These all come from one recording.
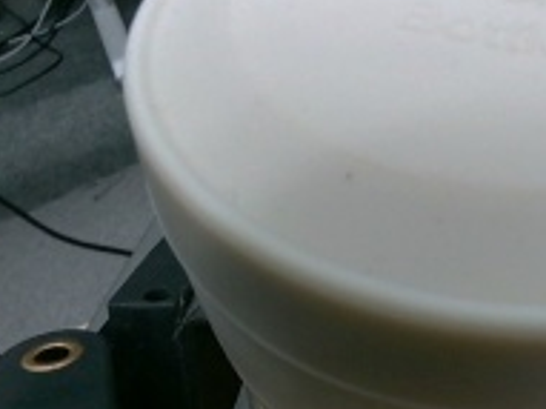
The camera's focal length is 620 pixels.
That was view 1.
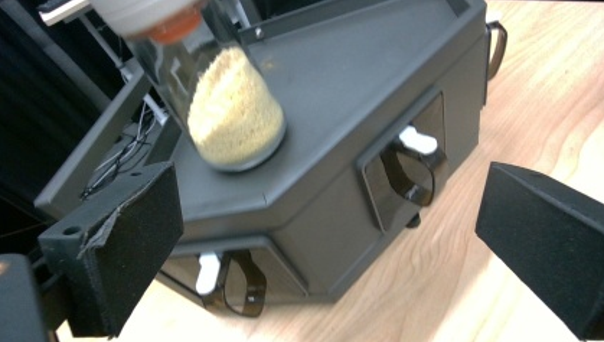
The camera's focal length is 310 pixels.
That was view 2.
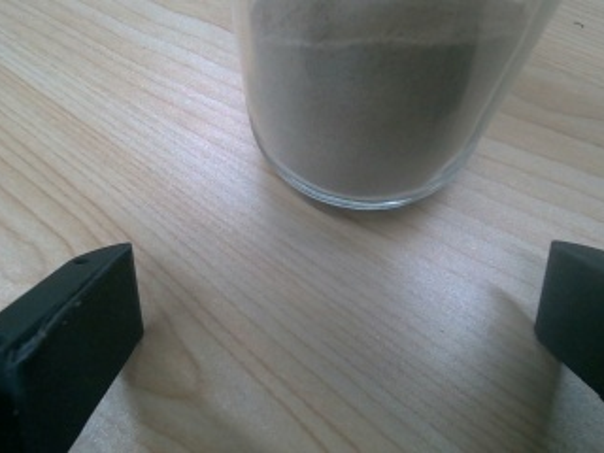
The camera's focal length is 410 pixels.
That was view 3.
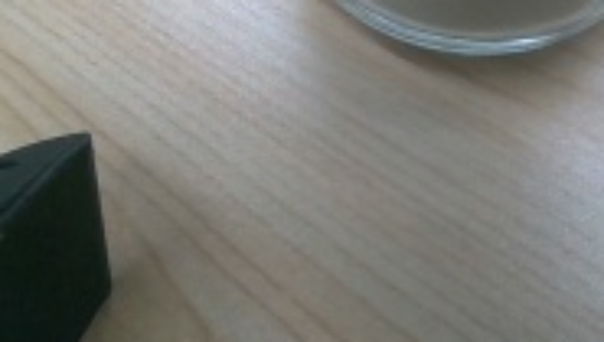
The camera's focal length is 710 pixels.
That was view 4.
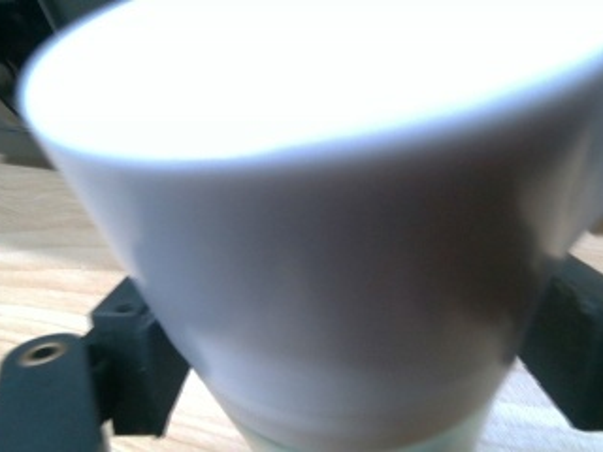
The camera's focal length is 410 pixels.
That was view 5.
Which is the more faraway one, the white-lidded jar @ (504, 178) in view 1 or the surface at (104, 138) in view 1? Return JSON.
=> {"estimate": "surface at (104, 138) in view 1"}
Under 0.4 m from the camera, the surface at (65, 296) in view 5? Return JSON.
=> {"estimate": true}
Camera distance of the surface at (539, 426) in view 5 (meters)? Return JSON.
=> {"estimate_m": 0.1}
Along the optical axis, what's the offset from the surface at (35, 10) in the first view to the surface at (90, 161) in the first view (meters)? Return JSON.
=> {"estimate_m": -0.4}
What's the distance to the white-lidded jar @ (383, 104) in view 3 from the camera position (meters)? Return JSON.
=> {"estimate_m": 0.1}
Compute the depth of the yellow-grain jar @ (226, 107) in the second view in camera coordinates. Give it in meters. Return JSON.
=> {"estimate_m": 0.2}
